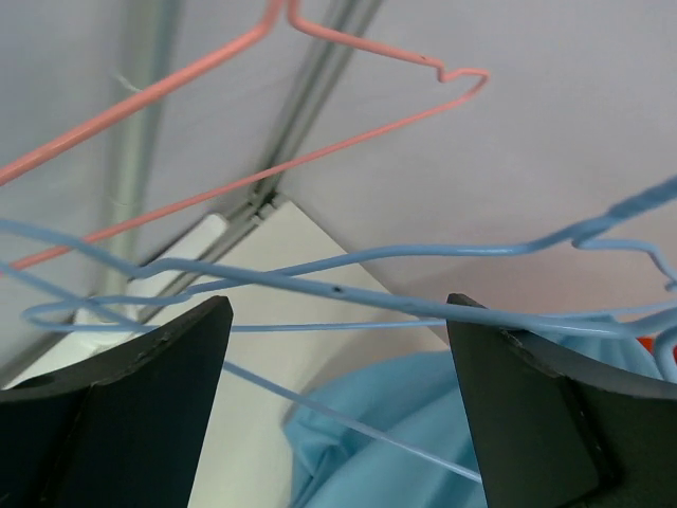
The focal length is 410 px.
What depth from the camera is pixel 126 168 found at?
0.830 ft

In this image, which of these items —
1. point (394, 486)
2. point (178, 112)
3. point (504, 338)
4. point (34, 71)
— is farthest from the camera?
point (394, 486)

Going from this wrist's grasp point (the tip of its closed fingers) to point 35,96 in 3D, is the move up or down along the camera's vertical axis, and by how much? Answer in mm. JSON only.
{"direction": "up", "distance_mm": 91}

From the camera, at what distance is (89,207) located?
0.280 meters

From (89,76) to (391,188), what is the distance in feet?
1.175

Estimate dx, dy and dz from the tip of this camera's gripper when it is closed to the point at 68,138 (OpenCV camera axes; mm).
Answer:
(-137, -80, 59)

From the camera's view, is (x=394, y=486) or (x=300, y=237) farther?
(x=300, y=237)

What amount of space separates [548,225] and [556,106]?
0.124m

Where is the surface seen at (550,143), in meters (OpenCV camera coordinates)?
(0.192, -0.105, 0.365)

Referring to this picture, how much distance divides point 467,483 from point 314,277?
313 millimetres

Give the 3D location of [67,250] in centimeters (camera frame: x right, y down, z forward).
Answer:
(-19.0, -0.7, 28.6)

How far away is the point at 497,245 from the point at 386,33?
25.1cm

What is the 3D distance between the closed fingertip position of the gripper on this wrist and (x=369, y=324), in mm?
411

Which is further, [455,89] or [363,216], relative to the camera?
[363,216]

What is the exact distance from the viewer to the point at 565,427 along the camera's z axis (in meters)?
0.071

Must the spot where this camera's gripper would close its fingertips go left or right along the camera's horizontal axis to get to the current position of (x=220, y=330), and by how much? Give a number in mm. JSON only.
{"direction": "left", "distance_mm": 38}

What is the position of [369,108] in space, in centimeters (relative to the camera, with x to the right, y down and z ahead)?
(3.5, -16.6, 45.0)

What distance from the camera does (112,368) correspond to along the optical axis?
8.4 centimetres

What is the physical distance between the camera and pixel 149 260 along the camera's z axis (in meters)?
0.479

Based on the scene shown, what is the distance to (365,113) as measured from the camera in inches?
17.95

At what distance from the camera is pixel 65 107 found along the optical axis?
0.200 m

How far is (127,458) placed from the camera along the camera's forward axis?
0.079 meters

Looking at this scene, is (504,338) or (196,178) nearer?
(504,338)

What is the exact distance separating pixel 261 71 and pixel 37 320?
0.919 feet

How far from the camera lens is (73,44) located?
0.177 metres

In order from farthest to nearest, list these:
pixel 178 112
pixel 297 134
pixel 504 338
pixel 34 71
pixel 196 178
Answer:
pixel 297 134
pixel 196 178
pixel 178 112
pixel 34 71
pixel 504 338
